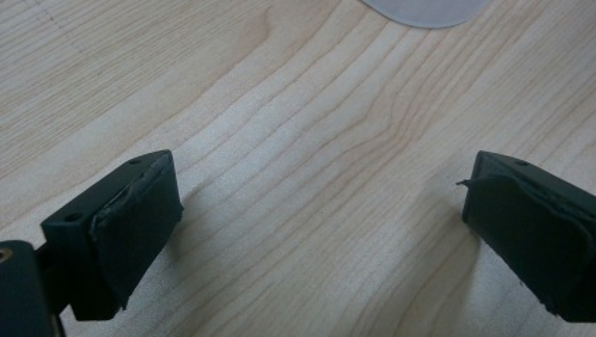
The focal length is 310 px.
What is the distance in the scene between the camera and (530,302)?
0.087 m

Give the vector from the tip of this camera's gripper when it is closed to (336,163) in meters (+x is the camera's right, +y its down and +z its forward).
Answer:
(0.003, -0.004, -0.008)

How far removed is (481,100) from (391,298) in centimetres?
8.0

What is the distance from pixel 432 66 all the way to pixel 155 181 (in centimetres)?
10.8

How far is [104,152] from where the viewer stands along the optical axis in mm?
105

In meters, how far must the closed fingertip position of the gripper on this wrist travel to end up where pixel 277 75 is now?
0.043

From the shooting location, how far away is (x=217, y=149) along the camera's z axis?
0.347ft

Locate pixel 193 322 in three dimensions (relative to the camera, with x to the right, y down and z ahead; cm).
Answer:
(-2.9, 4.3, 8.5)

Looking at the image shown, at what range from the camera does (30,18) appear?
129 millimetres

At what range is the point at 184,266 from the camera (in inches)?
3.56

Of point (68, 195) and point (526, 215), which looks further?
point (68, 195)

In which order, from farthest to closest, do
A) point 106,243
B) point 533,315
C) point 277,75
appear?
point 277,75, point 533,315, point 106,243

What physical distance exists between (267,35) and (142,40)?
5.2 cm

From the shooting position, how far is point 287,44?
12.4cm

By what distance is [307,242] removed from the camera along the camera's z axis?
0.306 feet

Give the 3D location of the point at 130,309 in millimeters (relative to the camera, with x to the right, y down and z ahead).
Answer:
(-48, 40, 86)

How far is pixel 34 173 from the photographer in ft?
0.335

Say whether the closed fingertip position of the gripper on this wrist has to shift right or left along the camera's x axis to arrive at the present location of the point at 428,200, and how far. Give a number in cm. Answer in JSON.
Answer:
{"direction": "right", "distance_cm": 3.2}

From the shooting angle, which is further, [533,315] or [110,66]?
[110,66]

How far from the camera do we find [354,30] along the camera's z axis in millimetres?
127

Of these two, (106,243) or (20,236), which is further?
(20,236)

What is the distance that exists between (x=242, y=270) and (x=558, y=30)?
0.159m

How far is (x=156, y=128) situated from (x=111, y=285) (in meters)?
0.063

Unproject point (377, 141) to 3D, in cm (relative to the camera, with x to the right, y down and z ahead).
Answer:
(2.8, -1.0, 10.7)

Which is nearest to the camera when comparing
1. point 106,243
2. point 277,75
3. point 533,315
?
point 106,243

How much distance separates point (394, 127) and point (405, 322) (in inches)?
2.48

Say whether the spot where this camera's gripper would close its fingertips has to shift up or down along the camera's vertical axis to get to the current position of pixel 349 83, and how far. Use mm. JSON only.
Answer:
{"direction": "up", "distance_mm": 35}
